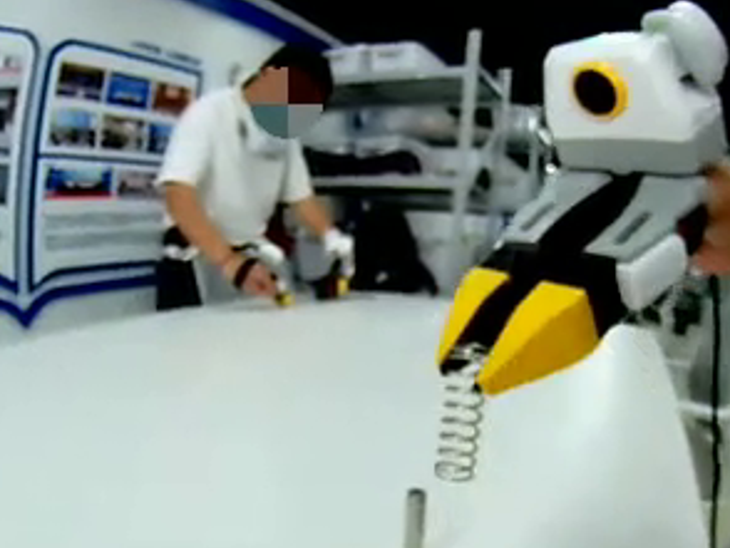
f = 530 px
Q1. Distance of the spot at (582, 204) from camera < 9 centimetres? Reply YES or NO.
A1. NO

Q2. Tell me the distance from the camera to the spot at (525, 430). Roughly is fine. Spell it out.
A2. fifty-four centimetres

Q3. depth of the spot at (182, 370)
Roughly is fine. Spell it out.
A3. seventy-four centimetres

